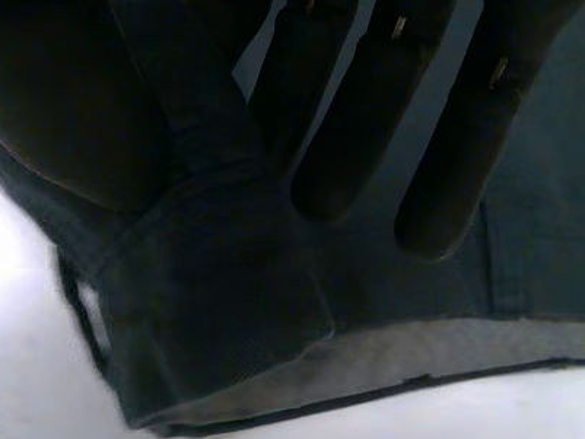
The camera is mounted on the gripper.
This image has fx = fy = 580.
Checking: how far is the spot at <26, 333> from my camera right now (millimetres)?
Its depth is about 206 mm.
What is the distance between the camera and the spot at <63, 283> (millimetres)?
212 mm from the camera.
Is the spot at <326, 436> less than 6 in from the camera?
no
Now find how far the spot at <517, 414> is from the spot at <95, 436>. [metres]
It's about 0.162 m.
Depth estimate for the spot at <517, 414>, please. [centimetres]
Close to 23.0 cm.
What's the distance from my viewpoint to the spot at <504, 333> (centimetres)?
It's roughly 24.0 cm from the lens.
